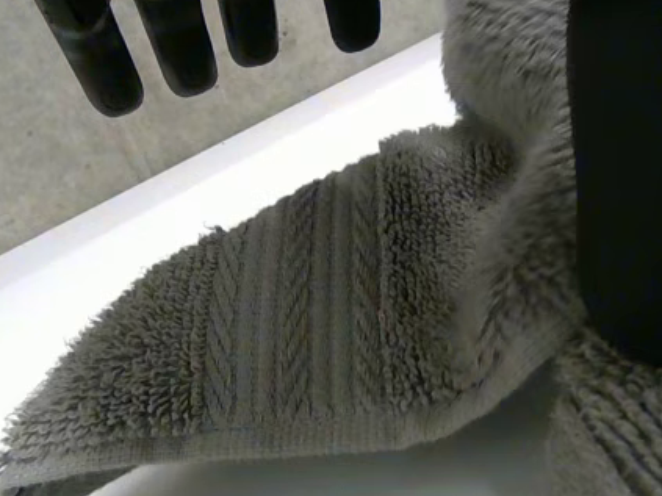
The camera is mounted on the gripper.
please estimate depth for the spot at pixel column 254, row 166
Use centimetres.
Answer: 47.3
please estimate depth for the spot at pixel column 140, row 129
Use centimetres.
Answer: 62.3
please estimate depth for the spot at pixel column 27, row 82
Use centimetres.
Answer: 56.5
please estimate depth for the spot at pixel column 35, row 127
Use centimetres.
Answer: 57.3
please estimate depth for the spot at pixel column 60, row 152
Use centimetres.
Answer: 58.7
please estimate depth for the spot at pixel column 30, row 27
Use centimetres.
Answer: 55.9
